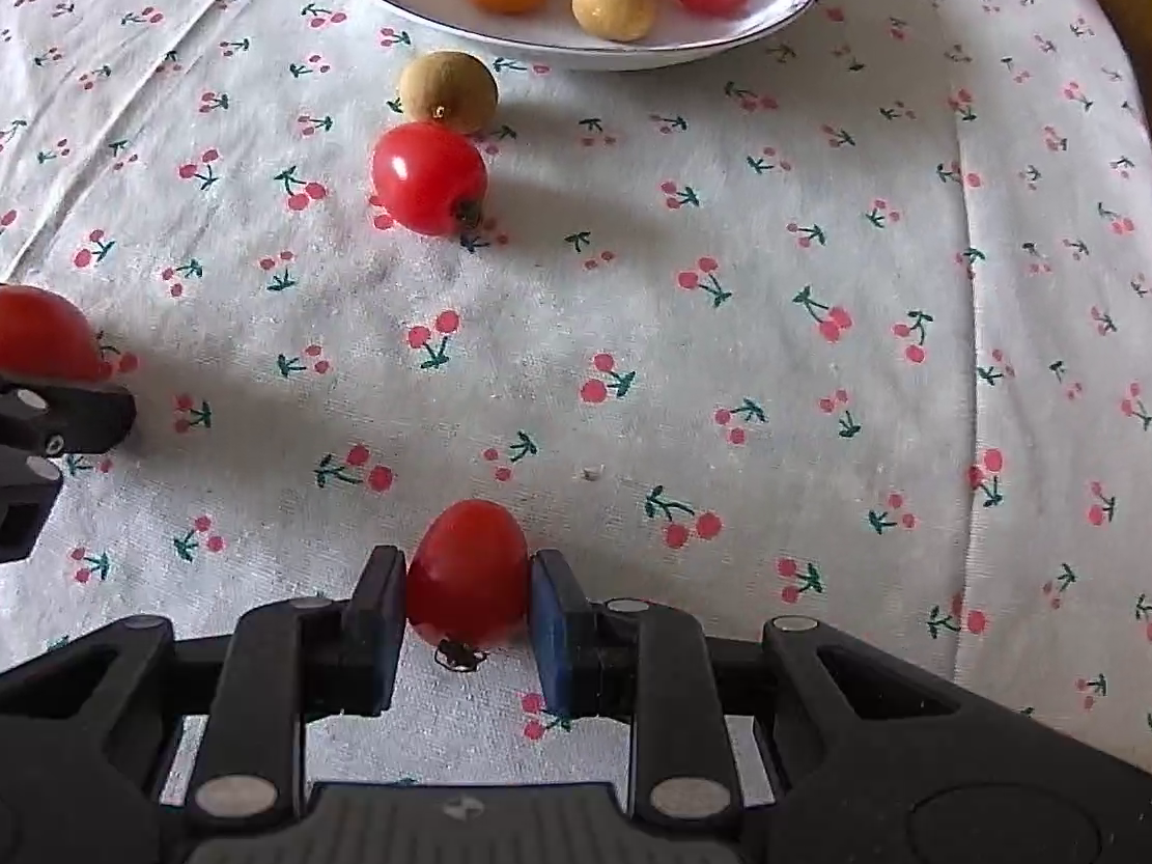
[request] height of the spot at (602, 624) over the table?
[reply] About 7.1 centimeters
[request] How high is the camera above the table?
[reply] About 17.9 centimeters
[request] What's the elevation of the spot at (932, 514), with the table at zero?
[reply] About 0.0 centimeters
